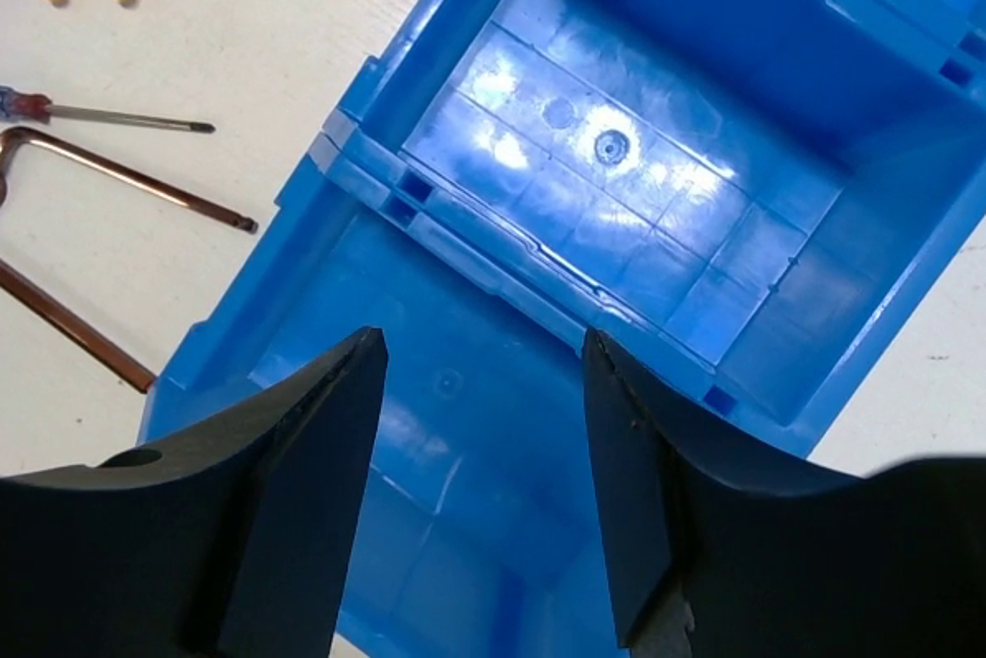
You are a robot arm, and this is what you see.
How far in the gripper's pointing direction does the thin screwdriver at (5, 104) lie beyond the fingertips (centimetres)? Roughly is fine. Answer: About 22 cm.
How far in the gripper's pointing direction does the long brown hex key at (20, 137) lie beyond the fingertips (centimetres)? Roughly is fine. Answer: About 21 cm.
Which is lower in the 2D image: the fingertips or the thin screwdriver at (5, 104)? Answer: The fingertips are lower in the 2D image.
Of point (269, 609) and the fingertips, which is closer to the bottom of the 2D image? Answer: Point (269, 609) is nearer the bottom of the 2D image than the fingertips.
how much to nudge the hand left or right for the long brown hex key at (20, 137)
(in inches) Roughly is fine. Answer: For the long brown hex key at (20, 137): 11 in to the left.
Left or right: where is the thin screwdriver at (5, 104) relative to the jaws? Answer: Left, no doubt.
